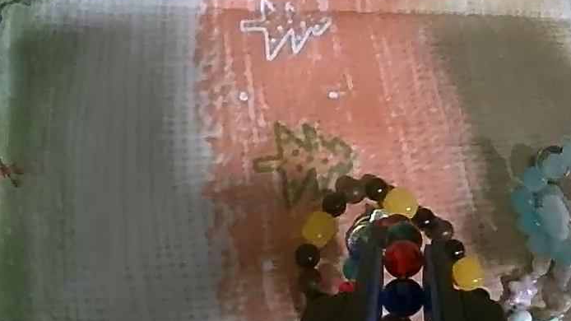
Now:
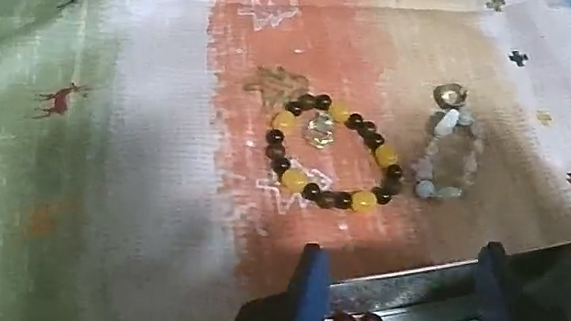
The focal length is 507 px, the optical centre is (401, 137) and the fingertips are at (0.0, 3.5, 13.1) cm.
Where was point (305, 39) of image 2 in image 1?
[343, 73]
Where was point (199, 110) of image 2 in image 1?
[188, 209]
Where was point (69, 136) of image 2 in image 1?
[2, 255]
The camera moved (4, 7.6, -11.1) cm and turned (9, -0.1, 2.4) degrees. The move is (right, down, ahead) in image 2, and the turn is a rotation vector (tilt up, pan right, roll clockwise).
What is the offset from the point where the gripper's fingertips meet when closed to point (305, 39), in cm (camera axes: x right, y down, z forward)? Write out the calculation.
In image 1: (343, 73)
Lens distortion: small
Without the rotation = (343, 73) rotated by (-9, 0.1, -2.4) degrees = (343, 155)
Shift in y = 155 - 39 = 116 px
Pixels from centre = 155 - 137 = 18 px
Depth = (focal length * move down - pixels from centre * move ahead) / shift = (507 * 7.6 - 18 * (-11.1)) / 116 = (3853.2 - (-199.8)) / 116 = 4053 / 116 = 34.9 cm
Right of the camera ≈ -6.8 cm
Down from the camera ≈ -6.9 cm
Offset = (right, down, depth) - fingertips = (-6.8, -6.9, 34.9) - (0.0, 3.5, 13.1) = (-6.8, -10.4, 21.8) cm
Between the fingers? no
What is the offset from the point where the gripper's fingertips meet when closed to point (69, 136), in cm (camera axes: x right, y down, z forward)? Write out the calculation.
In image 1: (2, 255)
Lens distortion: too large to triangulate
Depth by eye ≈ 24.9 cm
Right of the camera ≈ -19.3 cm
Down from the camera ≈ -0.1 cm
Offset = (right, down, depth) - fingertips = (-19.3, -0.1, 24.9) - (0.0, 3.5, 13.1) = (-19.3, -3.6, 11.8) cm
Between the fingers? no
